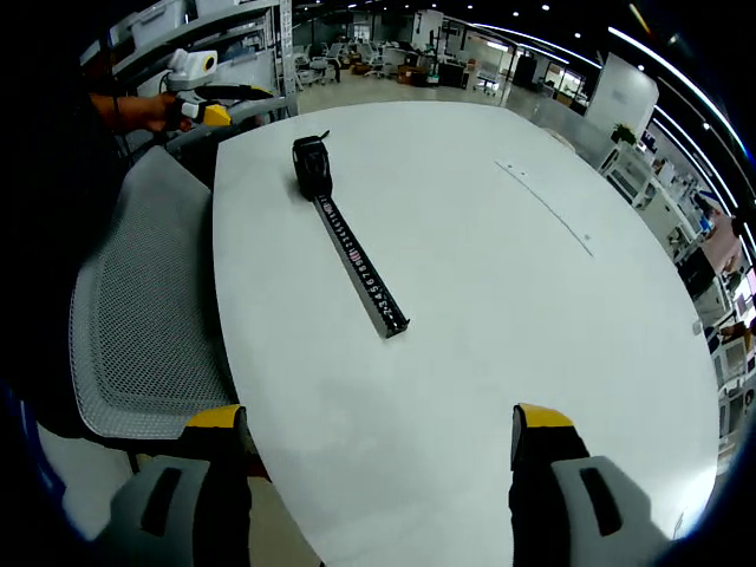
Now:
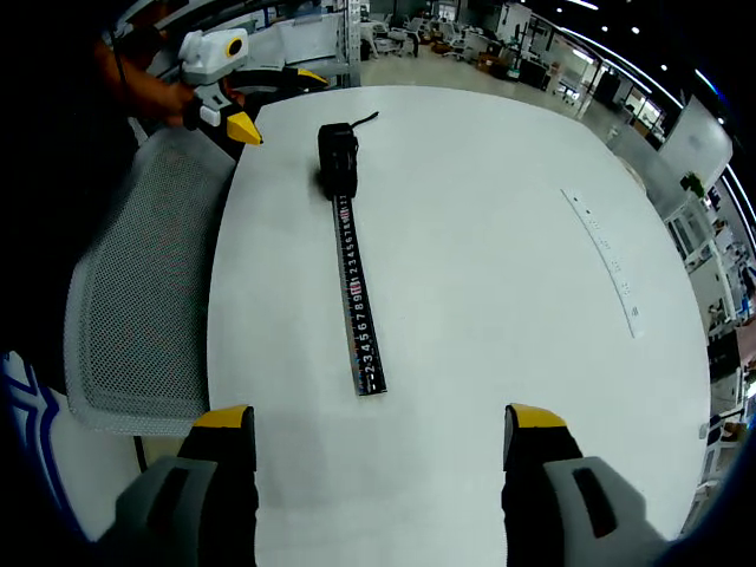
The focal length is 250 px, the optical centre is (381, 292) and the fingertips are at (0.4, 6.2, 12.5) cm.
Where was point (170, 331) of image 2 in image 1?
[179, 333]
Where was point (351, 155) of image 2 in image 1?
[325, 160]
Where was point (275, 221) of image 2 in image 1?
[266, 223]
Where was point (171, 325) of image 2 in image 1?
[180, 328]
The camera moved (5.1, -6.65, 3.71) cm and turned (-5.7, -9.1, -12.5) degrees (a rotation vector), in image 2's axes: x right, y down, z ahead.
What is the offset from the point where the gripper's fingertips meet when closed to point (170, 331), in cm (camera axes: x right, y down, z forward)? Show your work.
Same point in image 1: (179, 333)
Lens distortion: too large to triangulate
Depth by eye: about 20.8 cm
Right of the camera: about -24.1 cm
Down from the camera: about 4.4 cm
From the fingertips = (right, down, depth) - fingertips = (-24.1, 4.4, 20.8) - (0.4, 6.2, 12.5) = (-24.5, -1.8, 8.3) cm
Is that point where the fingertips would close? no
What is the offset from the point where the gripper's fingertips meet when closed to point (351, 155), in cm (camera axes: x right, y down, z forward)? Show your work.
Same point in image 1: (325, 160)
Lens distortion: large, but it mostly cancels out here
With the camera's turn undone = (325, 160) rotated by (5.7, 9.1, 12.5) degrees = (397, 123)
Parallax in x = 397 - 351 = 46 px
Pixels from centre = 397 - 381 = 16 px
Depth = (focal length * move right - pixels from centre * move ahead) / parallax = (250 * 5.1 - 16 * 3.71) / 46 = (1275 - 59.36) / 46 = 1215.64 / 46 = 26.4 cm
Right of the camera: about -3.6 cm
Down from the camera: about -16.3 cm
From the fingertips = (right, down, depth) - fingertips = (-3.6, -16.3, 26.4) - (0.4, 6.2, 12.5) = (-4.0, -22.5, 13.9) cm
Is that point where the fingertips would close? no
